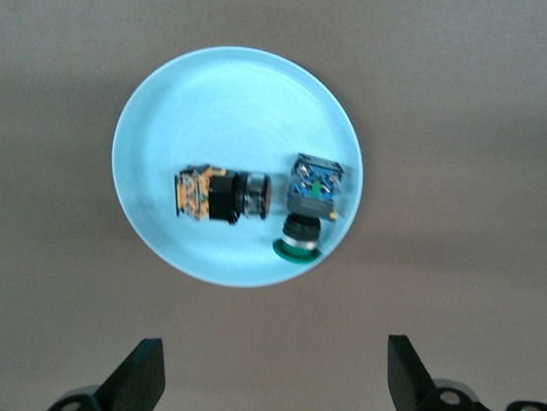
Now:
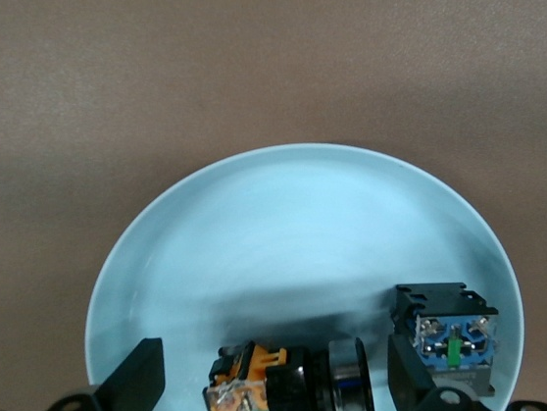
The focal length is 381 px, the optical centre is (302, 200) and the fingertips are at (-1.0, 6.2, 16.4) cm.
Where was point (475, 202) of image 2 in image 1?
[351, 116]
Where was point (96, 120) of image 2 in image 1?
[145, 6]
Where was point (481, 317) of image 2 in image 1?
[334, 173]
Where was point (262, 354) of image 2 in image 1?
[212, 169]
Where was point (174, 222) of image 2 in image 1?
[177, 80]
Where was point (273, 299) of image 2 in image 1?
[225, 143]
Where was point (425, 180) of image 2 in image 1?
[328, 96]
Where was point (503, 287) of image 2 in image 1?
[355, 167]
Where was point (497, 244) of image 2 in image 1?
[356, 142]
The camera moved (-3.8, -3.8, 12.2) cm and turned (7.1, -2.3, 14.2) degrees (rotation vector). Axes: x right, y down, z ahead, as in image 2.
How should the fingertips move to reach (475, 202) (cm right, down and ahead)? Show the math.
Match in image 1: (351, 116)
Lens distortion: small
With the camera's turn undone = (351, 116) rotated by (-7.1, 2.3, -14.2) degrees = (349, 153)
Disparity in x = 349 - 475 = -126 px
Pixels from centre = 349 - 302 = 47 px
Depth = (focal length · move right - pixels from centre · move ahead) / disparity = (381 · (-3.8) - 47 · 12.2) / (-126) = (-1447.8 - 573.4) / (-126) = -2021.2 / (-126) = 16.0 cm
Right of the camera = (x - centre x) · depth / focal length = (475 - 302) · 16.0 / 381 = 7.3 cm
Down from the camera = (y - centre y) · depth / focal length = (202 - 200) · 16.0 / 381 = 0.1 cm
From the fingertips = (right, down, depth) - fingertips = (7.3, 0.1, 16.0) - (-1.0, 6.2, 16.4) = (8.3, -6.1, -0.4) cm
If I closed now, would that point be between the fingertips? no
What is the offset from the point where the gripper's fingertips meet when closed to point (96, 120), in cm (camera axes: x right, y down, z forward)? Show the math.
Match in image 1: (145, 6)
Lens distortion: small
With the camera's turn undone = (145, 6) rotated by (-7.1, 2.3, -14.2) degrees = (135, 103)
Disparity in x = 135 - 96 = 39 px
Pixels from centre = 135 - 302 = -167 px
Depth = (focal length · move right - pixels from centre · move ahead) / disparity = (381 · (-3.8) - (-167) · 12.2) / 39 = (-1447.8 - (-2037.4)) / 39 = 589.6 / 39 = 15.1 cm
Right of the camera = (x - centre x) · depth / focal length = (96 - 302) · 15.1 / 381 = -8.2 cm
Down from the camera = (y - centre y) · depth / focal length = (120 - 200) · 15.1 / 381 = -3.2 cm
From the fingertips = (right, down, depth) - fingertips = (-8.2, -3.2, 15.1) - (-1.0, 6.2, 16.4) = (-7.2, -9.4, -1.3) cm
If I closed now, would that point be between the fingertips? no
